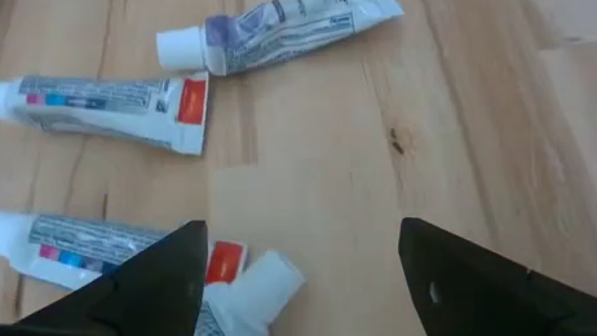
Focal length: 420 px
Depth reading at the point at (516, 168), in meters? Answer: 0.148 m
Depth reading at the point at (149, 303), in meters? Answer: 0.066 m
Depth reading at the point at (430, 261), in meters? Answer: 0.092 m
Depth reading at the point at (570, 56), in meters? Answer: 0.161 m
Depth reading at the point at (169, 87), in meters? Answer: 0.168 m
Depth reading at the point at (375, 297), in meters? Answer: 0.139 m
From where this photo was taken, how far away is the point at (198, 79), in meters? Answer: 0.172 m
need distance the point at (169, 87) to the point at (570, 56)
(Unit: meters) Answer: 0.155 m
